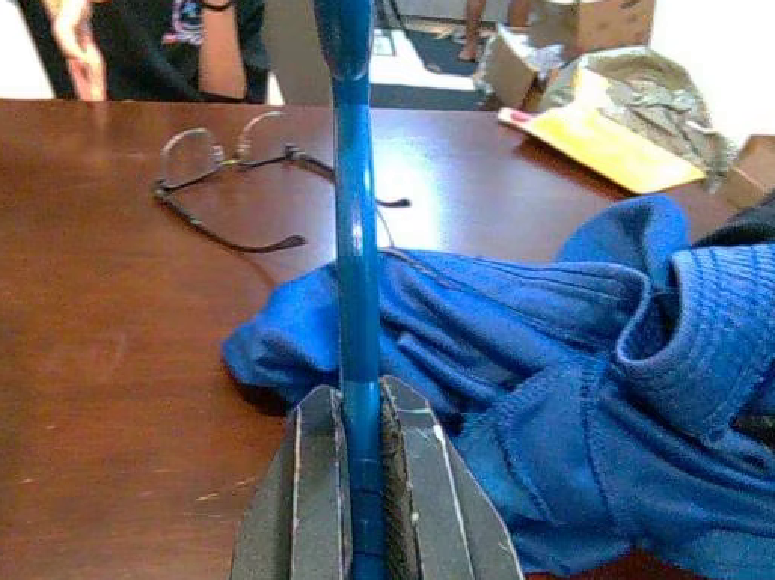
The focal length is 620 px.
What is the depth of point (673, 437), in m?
0.207
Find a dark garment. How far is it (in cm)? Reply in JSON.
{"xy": [148, 35], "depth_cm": 90.4}
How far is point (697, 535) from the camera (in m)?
0.209
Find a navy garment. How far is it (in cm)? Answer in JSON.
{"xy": [587, 380], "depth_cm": 21.8}
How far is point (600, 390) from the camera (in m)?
0.214
